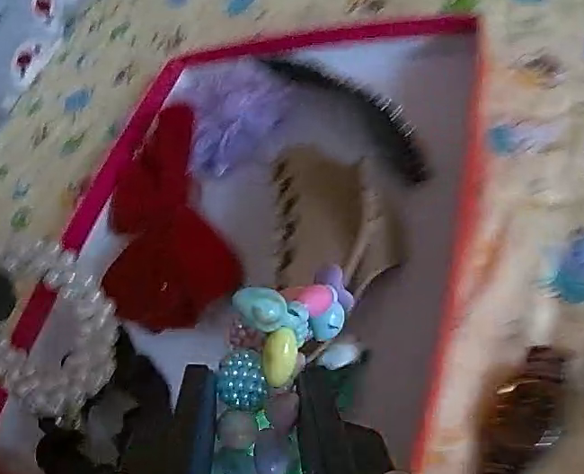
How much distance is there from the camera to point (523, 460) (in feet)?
0.550

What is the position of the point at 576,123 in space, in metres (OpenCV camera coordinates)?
(0.139, -0.054, 0.239)

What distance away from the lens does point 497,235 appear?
224 mm

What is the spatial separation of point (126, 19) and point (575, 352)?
1.544 feet

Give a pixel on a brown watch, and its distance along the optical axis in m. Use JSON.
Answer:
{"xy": [517, 414], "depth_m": 0.179}

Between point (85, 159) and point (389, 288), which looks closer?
point (389, 288)

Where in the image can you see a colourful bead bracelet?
(279, 342)

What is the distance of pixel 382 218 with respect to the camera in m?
0.227

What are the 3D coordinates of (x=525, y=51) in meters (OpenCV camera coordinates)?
(0.130, -0.101, 0.274)

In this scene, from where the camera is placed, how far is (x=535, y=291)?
203 mm

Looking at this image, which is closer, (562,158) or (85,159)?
(562,158)

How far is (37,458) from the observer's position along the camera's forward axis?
220 mm

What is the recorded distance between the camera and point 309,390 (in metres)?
0.109

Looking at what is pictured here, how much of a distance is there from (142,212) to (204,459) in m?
0.222

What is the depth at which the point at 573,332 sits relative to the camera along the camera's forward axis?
0.187 meters

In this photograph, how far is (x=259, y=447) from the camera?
0.115m

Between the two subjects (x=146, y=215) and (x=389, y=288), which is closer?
(x=389, y=288)

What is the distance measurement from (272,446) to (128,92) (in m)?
0.366

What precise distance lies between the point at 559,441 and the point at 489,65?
200mm
